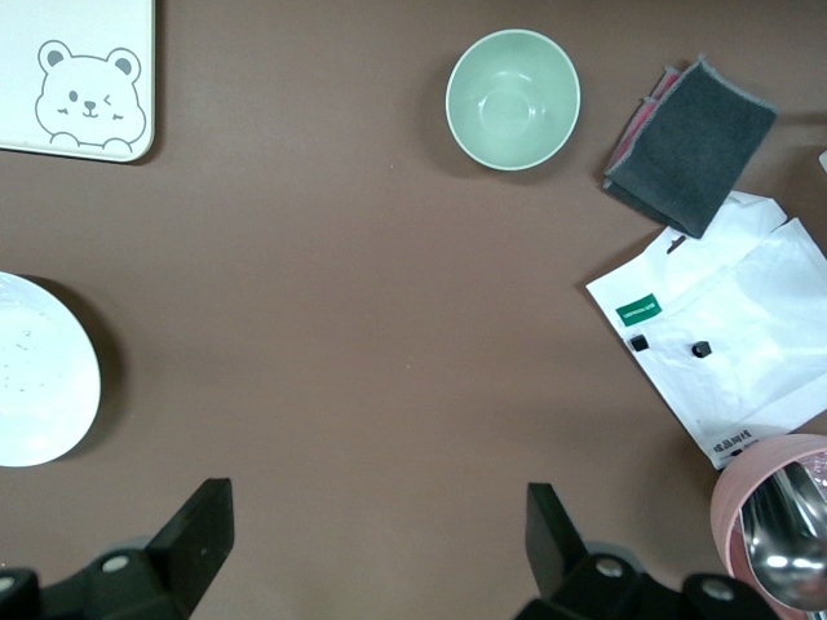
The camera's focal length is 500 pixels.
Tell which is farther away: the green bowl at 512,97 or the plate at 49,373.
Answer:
The plate
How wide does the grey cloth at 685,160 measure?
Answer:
About 4.4 inches
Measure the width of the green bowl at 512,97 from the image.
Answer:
About 4.8 inches
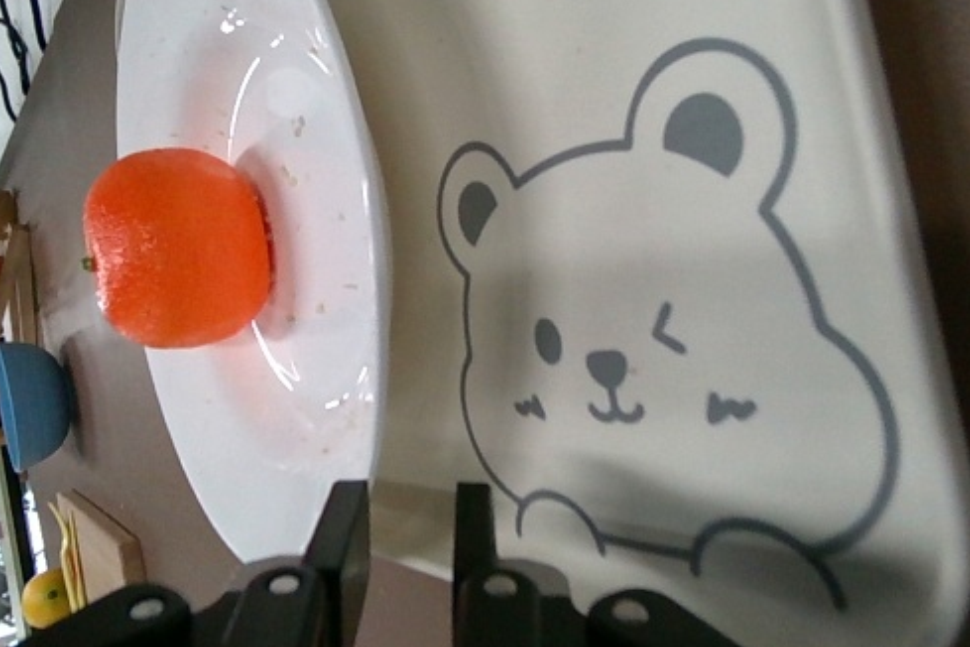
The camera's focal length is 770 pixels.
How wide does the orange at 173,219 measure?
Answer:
About 2.4 inches
